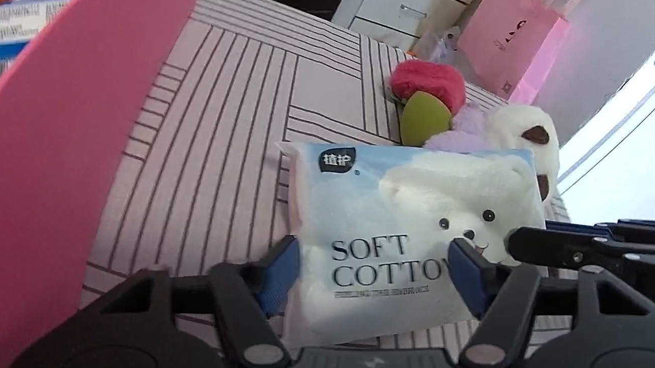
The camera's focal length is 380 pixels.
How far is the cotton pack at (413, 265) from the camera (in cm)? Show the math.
Physical size ≈ 8.3 cm
Opposite edges: (413, 330), (415, 148)
Size in the image = √((415 − 413)² + (330 − 148)²) = 182 px
Depth = focal length × physical size ÷ size in the image = 380 × 8.3 ÷ 182 = 17.3 cm
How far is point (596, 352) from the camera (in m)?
0.052
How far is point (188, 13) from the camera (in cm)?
23.4
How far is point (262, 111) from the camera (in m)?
0.224
